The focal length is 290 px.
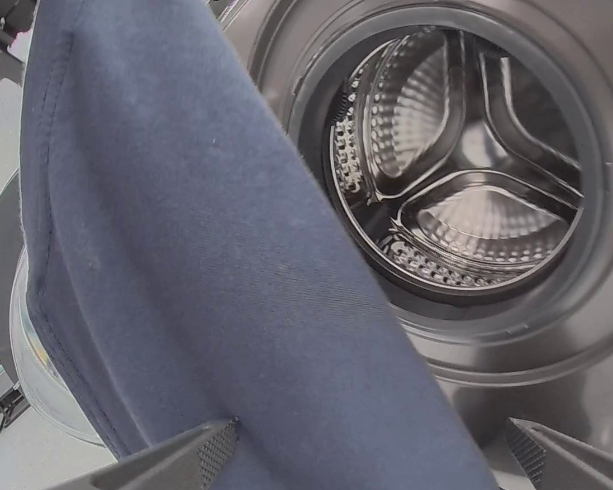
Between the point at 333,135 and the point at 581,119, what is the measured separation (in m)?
0.282

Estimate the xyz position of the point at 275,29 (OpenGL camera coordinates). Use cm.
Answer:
(-4.0, 22.2, -26.7)

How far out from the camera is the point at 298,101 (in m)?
0.289

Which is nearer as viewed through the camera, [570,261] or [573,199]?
[570,261]

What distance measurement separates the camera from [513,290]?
0.252 meters

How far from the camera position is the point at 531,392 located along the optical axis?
0.224 meters

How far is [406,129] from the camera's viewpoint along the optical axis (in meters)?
0.514

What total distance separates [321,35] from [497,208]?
1.319 ft

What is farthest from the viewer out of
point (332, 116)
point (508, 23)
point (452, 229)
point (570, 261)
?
point (452, 229)

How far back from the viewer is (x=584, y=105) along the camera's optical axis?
0.124 m

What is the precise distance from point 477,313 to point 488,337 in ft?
0.101

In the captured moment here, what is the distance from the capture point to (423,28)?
0.586 ft

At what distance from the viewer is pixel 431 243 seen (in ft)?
1.770

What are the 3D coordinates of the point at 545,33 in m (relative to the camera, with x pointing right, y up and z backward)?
(0.144, 0.146, -0.125)

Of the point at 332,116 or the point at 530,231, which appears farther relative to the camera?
the point at 530,231

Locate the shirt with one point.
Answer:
[196,271]

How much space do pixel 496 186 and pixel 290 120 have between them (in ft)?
1.194

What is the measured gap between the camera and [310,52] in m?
0.258
